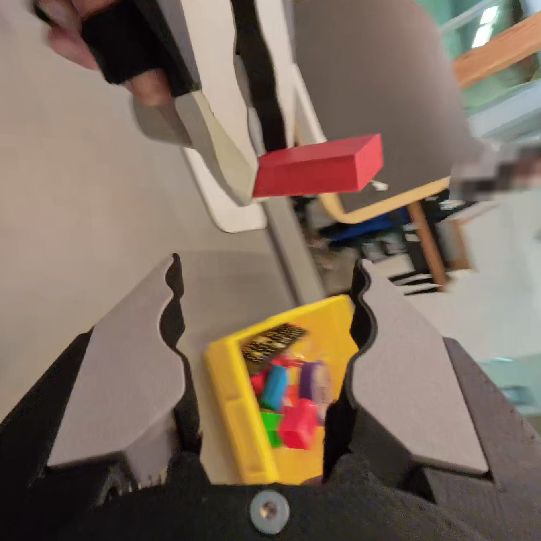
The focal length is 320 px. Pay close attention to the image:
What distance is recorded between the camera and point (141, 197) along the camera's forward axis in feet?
1.209

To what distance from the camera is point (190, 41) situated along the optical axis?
117 millimetres

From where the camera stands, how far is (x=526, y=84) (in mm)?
3444

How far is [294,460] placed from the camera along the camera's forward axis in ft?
1.372

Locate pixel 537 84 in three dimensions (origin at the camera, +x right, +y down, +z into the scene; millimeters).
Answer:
(2552, -1756, 3271)

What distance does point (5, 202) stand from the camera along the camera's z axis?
0.243 metres

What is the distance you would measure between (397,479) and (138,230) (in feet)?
1.116

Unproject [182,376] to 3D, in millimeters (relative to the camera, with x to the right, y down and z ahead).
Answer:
(-21, 26, 74)

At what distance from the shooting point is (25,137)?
276 millimetres

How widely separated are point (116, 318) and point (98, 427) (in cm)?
3.7

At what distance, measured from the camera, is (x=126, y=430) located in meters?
0.062

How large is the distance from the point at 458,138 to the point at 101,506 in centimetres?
65.2

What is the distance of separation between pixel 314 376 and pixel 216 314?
16.9 centimetres

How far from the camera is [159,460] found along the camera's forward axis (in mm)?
65

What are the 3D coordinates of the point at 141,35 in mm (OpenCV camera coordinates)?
(-47, -83, 122)

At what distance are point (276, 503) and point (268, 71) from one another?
0.175 meters

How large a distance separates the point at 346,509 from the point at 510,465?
34mm

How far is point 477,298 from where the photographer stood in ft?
13.871
